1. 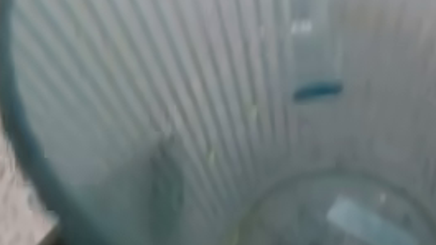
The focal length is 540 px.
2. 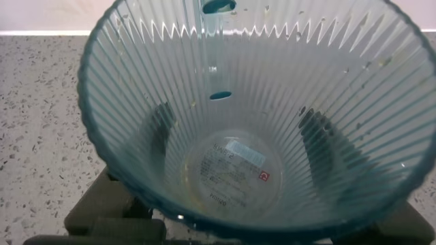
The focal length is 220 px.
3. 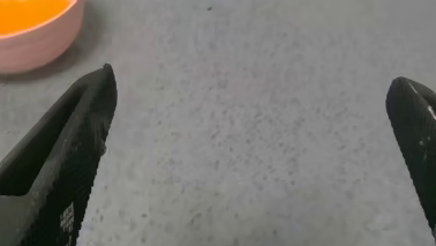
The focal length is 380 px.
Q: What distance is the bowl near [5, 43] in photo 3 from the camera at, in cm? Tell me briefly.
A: Maybe 30.0cm.
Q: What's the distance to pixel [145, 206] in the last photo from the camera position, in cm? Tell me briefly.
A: 28.9cm.
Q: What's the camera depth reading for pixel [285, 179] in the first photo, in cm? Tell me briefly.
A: Roughly 15.7cm from the viewpoint.
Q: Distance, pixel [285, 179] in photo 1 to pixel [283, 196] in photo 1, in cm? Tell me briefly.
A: Roughly 0.5cm in a straight line.
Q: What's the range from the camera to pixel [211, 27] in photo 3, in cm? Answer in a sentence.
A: It's roughly 43.7cm from the lens.
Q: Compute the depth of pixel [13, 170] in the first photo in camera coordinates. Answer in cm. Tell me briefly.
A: Estimated at 17.8cm.
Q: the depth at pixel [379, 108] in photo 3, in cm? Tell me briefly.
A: About 36.8cm.
